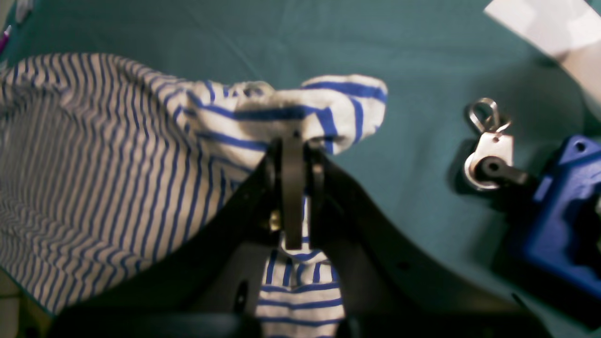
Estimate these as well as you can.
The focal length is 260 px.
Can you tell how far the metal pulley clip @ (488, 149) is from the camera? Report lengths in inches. Approx. 7.9 inches.
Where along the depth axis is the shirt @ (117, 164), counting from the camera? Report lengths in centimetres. Approx. 31.5 centimetres.
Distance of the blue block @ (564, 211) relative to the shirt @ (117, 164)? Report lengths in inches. Approx. 16.9 inches.
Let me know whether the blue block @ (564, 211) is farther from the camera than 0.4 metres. Nope.
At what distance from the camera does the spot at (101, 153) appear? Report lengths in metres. Approx. 0.324 metres.
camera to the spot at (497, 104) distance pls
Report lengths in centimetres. Approx. 21.8 centimetres.
